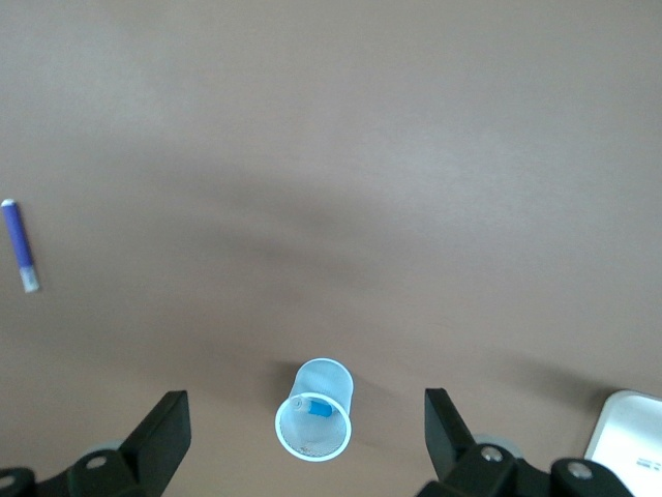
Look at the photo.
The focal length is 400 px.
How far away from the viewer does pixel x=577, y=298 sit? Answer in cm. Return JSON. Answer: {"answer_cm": 49.9}
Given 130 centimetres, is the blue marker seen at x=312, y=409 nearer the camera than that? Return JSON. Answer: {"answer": true}
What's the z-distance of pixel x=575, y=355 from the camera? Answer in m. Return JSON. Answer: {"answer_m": 0.512}
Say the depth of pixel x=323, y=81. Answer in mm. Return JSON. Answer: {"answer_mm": 493}
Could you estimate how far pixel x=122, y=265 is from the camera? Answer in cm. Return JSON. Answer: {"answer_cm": 56.6}
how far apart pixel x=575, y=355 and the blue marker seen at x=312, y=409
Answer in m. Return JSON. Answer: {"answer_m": 0.352}
